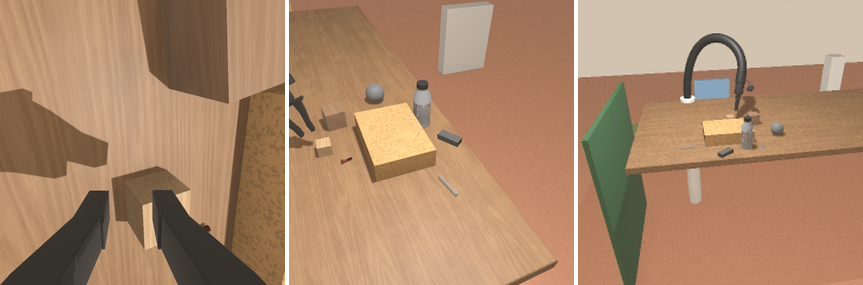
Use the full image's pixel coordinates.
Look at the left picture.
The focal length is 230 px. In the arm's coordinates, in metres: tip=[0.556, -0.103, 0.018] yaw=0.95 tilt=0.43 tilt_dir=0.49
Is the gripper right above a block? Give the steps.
Block: at (143, 202)
Where the gripper would land: (104, 166)
Gap right in the image ≈ 0.015 m
Gap up in the image ≈ -0.014 m
Image right, in the arm's axes = (cos(yaw), sin(yaw)) = (cos(0.95), sin(0.95)) = (0.582, 0.813)
Image up, in the arm's axes = (-sin(yaw), cos(yaw)) = (-0.813, 0.582)
Move = gap right * image right + gap up * image up = 0.015 * (0.582, 0.813) + (-0.014) * (-0.813, 0.582) = (0.020, 0.004) m
Target = tip + move = (0.556, -0.103) + (0.020, 0.004) = (0.576, -0.099) m
Distance to move = sqrt(0.020^2 + 0.004^2) = 0.02040 m
Lined up (within 0.02 m)? 0.02040 >= 0.02, so no
